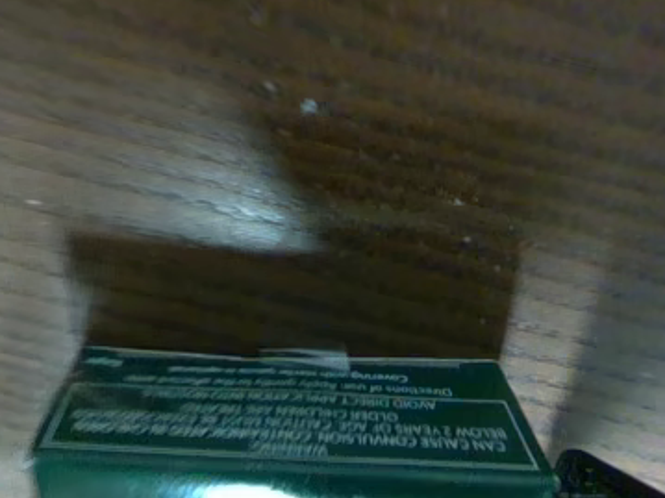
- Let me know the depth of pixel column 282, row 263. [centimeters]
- 8.1 centimeters.
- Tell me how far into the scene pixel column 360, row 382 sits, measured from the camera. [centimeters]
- 8.4 centimeters.
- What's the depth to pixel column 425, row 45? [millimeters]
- 70 millimeters.
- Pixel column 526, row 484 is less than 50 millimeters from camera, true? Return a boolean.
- False
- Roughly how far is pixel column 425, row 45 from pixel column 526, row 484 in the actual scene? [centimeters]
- 5.1 centimeters.
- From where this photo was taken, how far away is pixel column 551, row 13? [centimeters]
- 7.0 centimeters.
